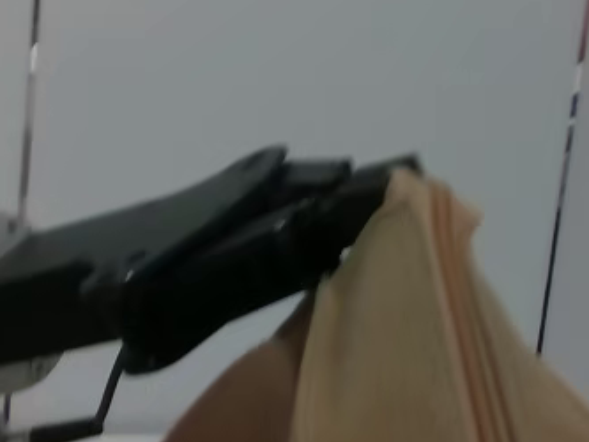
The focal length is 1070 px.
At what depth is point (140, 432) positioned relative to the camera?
79.5 centimetres

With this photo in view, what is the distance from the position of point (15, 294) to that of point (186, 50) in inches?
17.71

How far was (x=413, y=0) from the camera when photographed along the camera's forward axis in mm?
773

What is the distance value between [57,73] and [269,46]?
5.69 inches

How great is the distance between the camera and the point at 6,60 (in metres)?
0.72

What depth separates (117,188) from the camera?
2.482ft

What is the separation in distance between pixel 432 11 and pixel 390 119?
86 millimetres

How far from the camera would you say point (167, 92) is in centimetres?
74.9

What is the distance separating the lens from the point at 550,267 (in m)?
0.85

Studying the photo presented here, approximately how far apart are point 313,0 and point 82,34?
0.527ft

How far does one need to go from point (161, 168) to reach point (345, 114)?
13.8 cm

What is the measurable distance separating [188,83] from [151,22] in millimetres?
49

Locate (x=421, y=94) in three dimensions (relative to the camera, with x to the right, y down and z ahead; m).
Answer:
(0.095, -0.094, 0.790)

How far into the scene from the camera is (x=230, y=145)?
0.77 m

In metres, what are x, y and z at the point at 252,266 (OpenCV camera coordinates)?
(-0.012, 0.012, 0.298)

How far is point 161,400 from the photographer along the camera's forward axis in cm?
79.8

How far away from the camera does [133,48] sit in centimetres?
73.7

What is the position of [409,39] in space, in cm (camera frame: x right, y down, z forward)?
(8.4, -13.4, 77.9)
